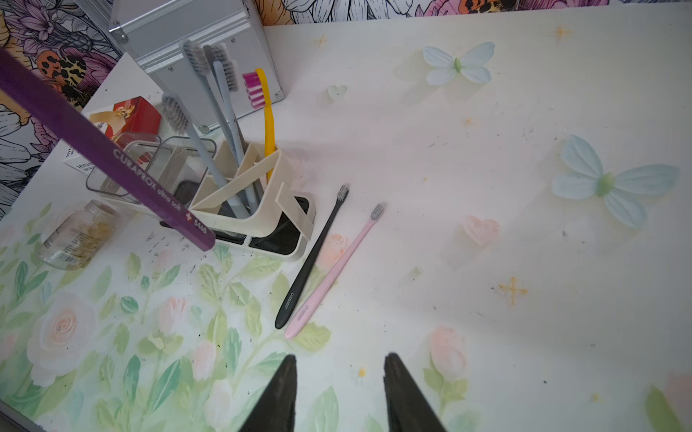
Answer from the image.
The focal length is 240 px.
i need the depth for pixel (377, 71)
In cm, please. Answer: Looks like 40.8 cm.
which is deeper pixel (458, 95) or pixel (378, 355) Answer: Pixel (458, 95) is further.
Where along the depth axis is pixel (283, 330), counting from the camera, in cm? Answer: Approximately 28.1 cm.
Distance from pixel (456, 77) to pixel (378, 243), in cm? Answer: roughly 27.7 cm
